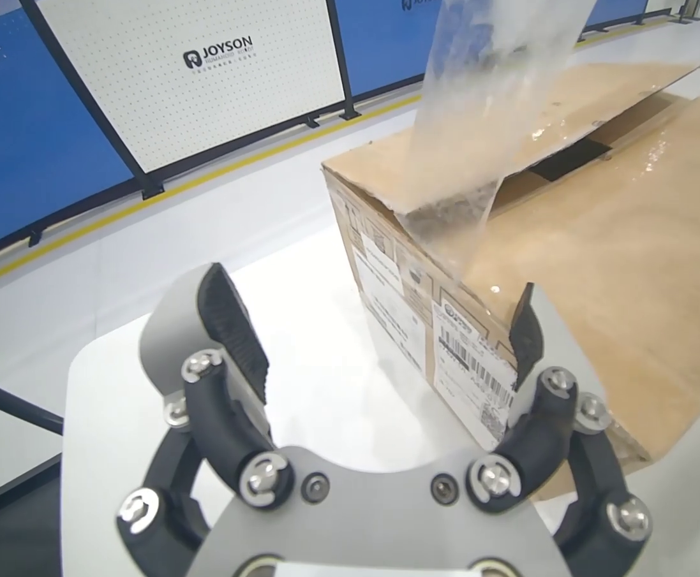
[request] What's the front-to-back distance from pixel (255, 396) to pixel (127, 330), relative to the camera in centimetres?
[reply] Roughly 29.2 centimeters
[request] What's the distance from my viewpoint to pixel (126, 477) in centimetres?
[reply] Roughly 27.4 centimeters
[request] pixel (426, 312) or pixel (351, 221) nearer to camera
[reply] Pixel (426, 312)
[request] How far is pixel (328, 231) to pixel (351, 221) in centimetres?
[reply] Roughly 21.2 centimeters
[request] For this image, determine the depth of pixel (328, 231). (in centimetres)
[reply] Roughly 42.8 centimeters
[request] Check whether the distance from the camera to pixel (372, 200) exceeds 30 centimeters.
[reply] No
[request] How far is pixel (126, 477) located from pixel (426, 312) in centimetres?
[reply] Roughly 29.7 centimeters
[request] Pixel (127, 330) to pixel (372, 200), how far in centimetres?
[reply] Roughly 36.1 centimeters
